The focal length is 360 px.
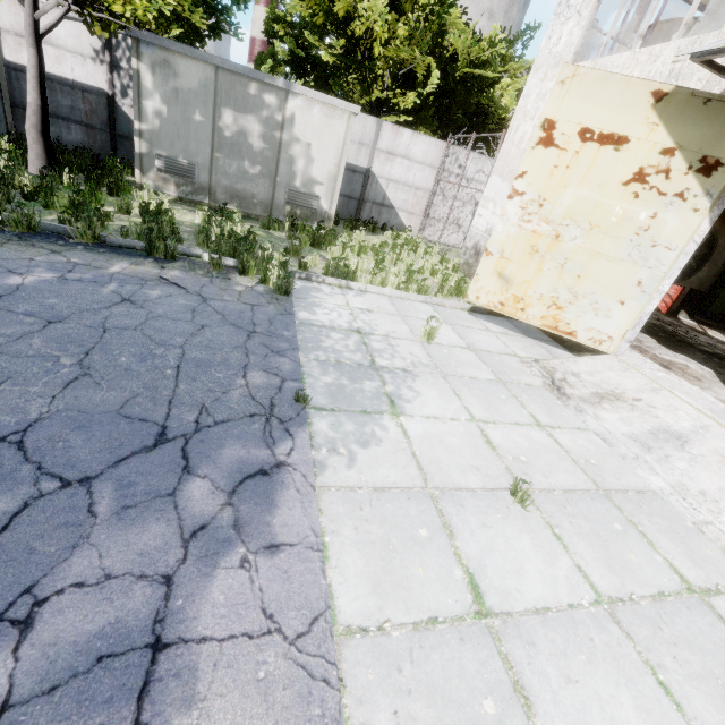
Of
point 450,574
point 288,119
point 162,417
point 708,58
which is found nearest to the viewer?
point 450,574

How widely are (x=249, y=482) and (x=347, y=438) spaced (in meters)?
1.00

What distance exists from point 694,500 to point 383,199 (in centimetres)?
1396

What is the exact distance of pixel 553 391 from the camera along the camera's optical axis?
18.2 feet

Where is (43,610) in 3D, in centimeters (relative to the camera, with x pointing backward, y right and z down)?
(-175, -154, 120)

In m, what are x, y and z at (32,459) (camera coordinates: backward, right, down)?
(-2.40, -2.19, 0.64)

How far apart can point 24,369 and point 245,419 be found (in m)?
1.88

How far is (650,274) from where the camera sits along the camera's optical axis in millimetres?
5977

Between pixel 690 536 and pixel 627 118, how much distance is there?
5.71 meters

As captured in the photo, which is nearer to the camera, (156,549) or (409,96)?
(156,549)

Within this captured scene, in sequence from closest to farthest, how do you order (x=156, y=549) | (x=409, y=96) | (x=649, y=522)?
(x=156, y=549) → (x=649, y=522) → (x=409, y=96)

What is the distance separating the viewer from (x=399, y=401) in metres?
4.19

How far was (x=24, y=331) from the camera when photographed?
352 centimetres

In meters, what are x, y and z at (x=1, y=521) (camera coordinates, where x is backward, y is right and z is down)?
(-2.04, -2.03, 0.89)

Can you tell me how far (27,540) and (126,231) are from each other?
590 centimetres

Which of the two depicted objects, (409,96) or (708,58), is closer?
(708,58)

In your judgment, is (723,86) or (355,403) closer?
(355,403)

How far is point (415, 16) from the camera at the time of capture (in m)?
12.5

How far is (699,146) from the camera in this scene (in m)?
5.23

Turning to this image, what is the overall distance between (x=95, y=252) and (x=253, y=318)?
9.44 ft

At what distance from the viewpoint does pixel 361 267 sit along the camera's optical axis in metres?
8.49

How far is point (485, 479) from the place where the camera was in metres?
3.41

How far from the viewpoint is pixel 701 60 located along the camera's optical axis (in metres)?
4.51
